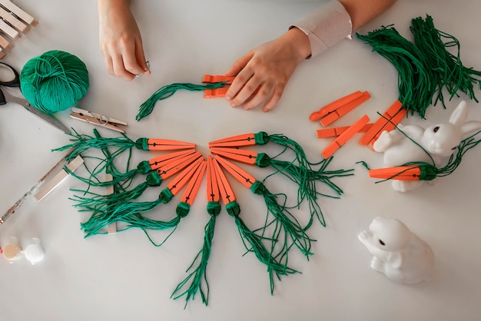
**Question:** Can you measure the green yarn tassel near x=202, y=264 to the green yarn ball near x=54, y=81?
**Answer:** 26.1 cm.

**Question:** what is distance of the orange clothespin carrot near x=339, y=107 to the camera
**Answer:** 70.1 cm.

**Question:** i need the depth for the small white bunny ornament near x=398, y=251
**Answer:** 61.1 cm.

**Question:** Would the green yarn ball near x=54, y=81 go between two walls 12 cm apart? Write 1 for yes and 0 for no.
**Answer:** 1

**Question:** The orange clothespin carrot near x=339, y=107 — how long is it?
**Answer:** 7.4 cm.

